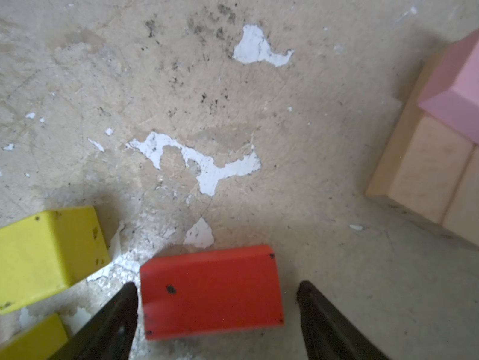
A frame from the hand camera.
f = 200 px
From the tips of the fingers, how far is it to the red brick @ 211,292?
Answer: 0.8 centimeters
